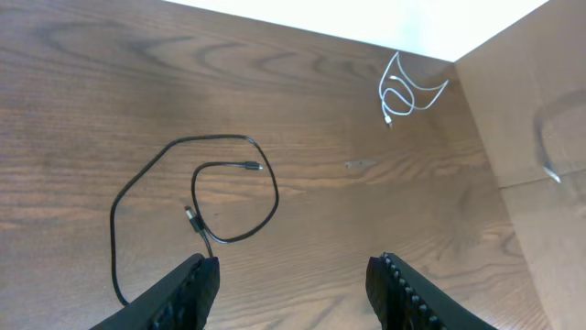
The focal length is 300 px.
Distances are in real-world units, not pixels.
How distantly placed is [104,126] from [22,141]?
3.38 inches

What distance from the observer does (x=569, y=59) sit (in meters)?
0.70

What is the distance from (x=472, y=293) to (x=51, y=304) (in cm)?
74.7

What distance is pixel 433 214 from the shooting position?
2.184 feet

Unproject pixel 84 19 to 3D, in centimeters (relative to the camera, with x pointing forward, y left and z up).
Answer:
(42.4, 30.3, 21.0)

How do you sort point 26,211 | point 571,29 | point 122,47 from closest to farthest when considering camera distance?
point 26,211 → point 122,47 → point 571,29

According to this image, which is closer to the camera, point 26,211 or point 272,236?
point 26,211

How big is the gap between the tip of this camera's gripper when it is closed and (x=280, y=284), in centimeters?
38.3

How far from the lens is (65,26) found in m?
0.41

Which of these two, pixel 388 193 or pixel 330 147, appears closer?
pixel 330 147

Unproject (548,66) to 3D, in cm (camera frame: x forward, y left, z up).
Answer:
(72.8, -62.8, 24.5)

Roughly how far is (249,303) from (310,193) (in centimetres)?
20.2

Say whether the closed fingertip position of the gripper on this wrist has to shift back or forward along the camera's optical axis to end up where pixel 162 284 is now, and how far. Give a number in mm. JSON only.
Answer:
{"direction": "back", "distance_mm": 23}

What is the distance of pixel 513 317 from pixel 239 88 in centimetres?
80.8

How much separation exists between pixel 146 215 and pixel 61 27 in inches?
11.30

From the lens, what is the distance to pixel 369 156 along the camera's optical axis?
2.039 feet

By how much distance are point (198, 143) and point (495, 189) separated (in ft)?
2.66

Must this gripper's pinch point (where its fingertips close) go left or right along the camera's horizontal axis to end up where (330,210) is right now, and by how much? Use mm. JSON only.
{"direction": "right", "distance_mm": 63}

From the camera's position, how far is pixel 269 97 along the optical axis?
21.38 inches

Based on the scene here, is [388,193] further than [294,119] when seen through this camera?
Yes

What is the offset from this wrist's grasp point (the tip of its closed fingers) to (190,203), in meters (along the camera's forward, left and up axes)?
(0.325, 0.146, -0.019)

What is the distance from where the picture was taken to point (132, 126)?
1.352 feet

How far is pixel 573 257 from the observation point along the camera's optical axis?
0.72 meters

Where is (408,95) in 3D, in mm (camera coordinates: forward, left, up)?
(758, -290, 178)

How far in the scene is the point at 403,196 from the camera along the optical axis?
2.088 ft

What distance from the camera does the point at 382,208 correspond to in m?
0.60

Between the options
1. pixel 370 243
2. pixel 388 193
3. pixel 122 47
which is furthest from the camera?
pixel 388 193
